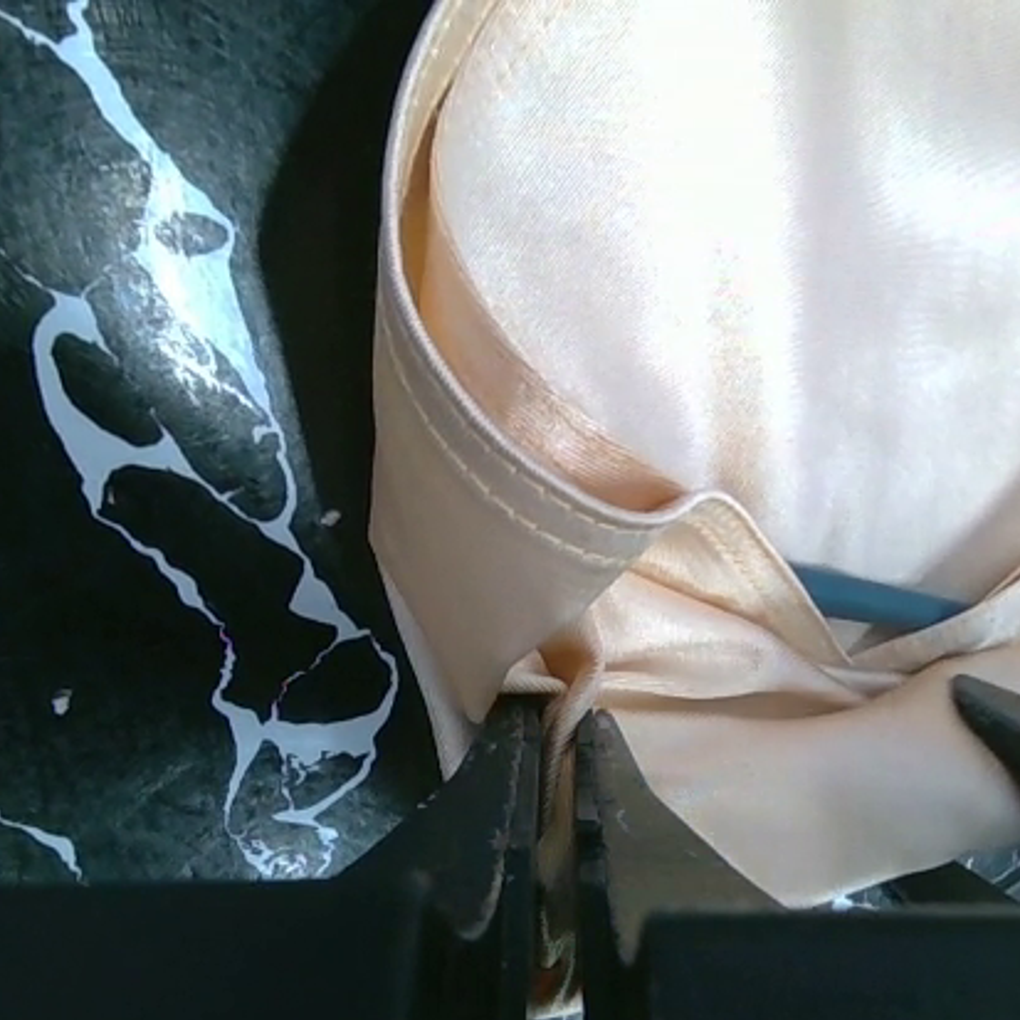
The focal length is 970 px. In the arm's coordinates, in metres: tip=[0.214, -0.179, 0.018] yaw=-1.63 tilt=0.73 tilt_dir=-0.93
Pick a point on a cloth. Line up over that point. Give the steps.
Cloth: at (947, 297)
Where the gripper would land: (529, 697)
Error right in the picture ≈ 0.091 m
Error up in the picture ≈ 0.058 m
Picture right, in the arm's axes = (cos(yaw), sin(yaw)) = (cos(-1.63), sin(-1.63)) = (-0.059, -0.998)
Picture up, in the arm's axes = (-sin(yaw), cos(yaw)) = (0.998, -0.059)
Move = error right · picture right + error up · picture up = 0.091 · (-0.059, -0.998) + 0.058 · (0.998, -0.059) = (0.053, -0.094) m
New position = tip + move = (0.214, -0.179) + (0.053, -0.094) = (0.267, -0.273) m
Length of the move = √(0.053² + (-0.094)²) = 0.108 m
Lined up already (within 0.02 m)? 0.108 ≥ 0.02, so no
